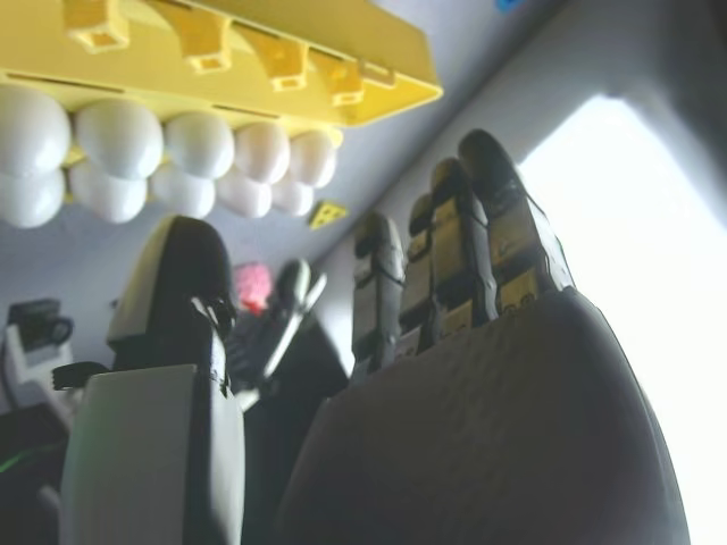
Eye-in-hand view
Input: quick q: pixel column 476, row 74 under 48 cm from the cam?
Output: yes
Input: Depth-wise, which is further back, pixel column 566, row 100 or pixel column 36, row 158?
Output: pixel column 566, row 100
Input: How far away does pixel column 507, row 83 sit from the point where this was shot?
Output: around 36.3 cm
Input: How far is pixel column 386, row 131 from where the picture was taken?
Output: around 37.3 cm
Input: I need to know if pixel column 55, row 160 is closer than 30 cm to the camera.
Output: yes
